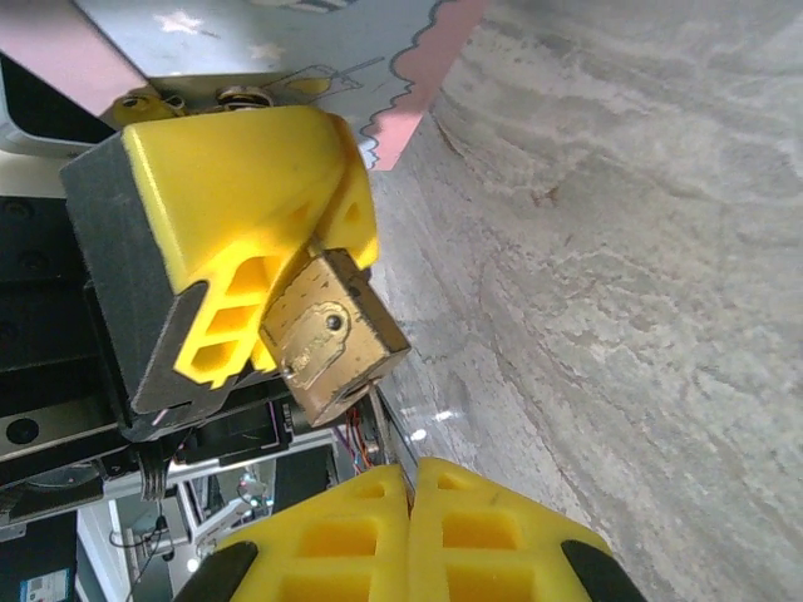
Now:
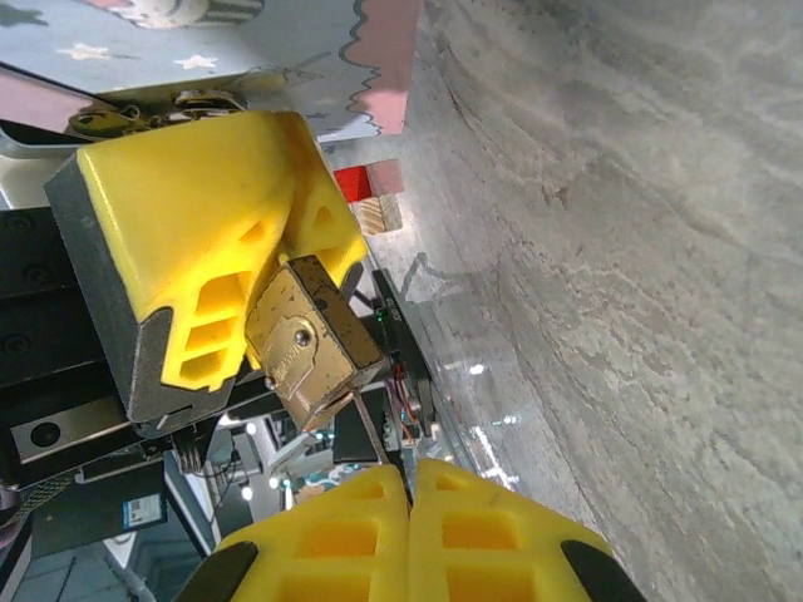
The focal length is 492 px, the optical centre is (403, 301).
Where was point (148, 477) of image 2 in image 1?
[58, 546]
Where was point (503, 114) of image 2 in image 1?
[495, 135]
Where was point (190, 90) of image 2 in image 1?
[238, 86]
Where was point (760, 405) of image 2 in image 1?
[736, 330]
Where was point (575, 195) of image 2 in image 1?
[565, 192]
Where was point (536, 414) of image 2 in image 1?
[516, 413]
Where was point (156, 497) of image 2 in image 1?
[63, 573]
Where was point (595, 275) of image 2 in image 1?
[583, 258]
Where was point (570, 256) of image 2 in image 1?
[558, 248]
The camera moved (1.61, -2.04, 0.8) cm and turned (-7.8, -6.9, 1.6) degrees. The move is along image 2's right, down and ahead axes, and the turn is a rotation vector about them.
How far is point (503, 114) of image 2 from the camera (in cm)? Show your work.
Match in image 1: (495, 135)
Lens distortion: small
Without the rotation = (495, 135) rotated by (7.8, 6.9, -1.6) degrees = (560, 46)
Disparity in y = 46 - 114 = -68 px
Pixels from centre = 46 - 301 = -255 px
Depth = (focal length * move down - pixels from centre * move ahead) / disparity = (492 * (-2.04) - (-255) * 0.8) / (-68) = (-1003.68 - (-204)) / (-68) = -799.68 / (-68) = 11.8 cm
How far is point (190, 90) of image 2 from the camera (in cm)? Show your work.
Match in image 1: (238, 86)
Lens distortion: small
Without the rotation = (238, 86) rotated by (7.8, 6.9, -1.6) degrees = (286, 14)
Disparity in x = 286 - 190 = 96 px
Pixels from centre = 286 - 403 = -117 px
Depth = (focal length * move right - pixels from centre * move ahead) / disparity = (492 * 1.61 - (-117) * 0.8) / 96 = (792.12 - (-93.6)) / 96 = 885.72 / 96 = 9.2 cm
